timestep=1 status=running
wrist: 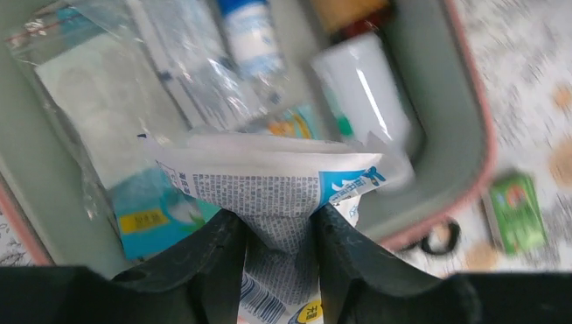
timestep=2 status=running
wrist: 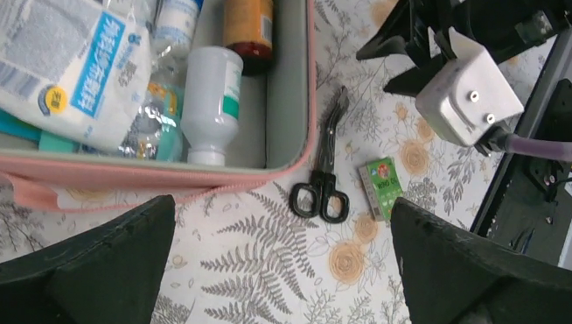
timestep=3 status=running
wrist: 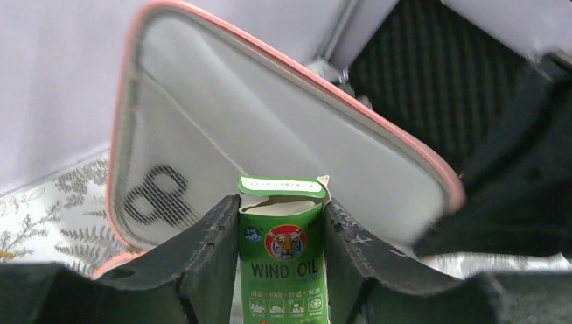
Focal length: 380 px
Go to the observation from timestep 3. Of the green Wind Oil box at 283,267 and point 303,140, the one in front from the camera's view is the green Wind Oil box at 283,267.
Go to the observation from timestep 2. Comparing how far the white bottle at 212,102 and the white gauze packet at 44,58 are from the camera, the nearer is the white gauze packet.
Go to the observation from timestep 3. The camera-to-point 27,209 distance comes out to 41cm.
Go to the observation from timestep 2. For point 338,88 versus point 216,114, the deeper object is point 338,88.
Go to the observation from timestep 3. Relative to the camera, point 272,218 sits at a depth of 13cm.
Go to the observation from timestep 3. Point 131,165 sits 31cm from the camera.
